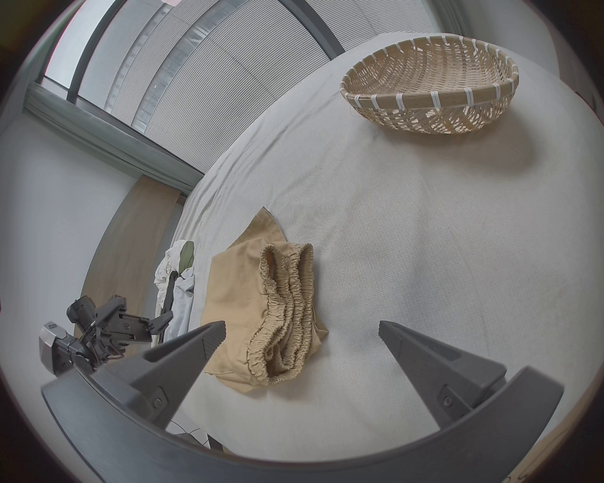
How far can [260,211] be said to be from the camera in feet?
0.93

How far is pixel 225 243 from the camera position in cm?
39.5

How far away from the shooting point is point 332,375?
0.445ft

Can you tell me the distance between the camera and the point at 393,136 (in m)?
0.19

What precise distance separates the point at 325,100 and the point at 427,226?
1.512ft

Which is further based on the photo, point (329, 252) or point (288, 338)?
point (329, 252)

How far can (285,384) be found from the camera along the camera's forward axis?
0.16 metres

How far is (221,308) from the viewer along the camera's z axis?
0.25 m

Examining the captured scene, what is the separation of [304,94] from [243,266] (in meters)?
0.70

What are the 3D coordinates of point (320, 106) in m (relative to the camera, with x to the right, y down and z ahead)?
(0.055, -0.380, 0.374)

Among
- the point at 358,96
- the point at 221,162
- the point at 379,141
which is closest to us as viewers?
the point at 358,96

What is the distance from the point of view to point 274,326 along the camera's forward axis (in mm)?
154

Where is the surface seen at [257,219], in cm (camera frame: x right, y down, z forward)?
(-7.8, -4.2, 28.6)

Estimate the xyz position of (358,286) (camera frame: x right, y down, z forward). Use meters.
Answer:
(0.059, 0.044, 0.157)

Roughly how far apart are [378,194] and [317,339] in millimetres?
174

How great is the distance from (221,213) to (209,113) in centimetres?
102.2

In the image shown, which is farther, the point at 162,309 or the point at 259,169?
the point at 162,309

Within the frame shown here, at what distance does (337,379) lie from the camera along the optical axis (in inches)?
5.17

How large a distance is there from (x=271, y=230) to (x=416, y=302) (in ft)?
0.73

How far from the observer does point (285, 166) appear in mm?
346

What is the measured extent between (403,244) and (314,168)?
0.670ft

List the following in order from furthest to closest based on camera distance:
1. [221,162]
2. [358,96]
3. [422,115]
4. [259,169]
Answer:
[221,162] → [259,169] → [358,96] → [422,115]

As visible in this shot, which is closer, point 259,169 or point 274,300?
point 274,300
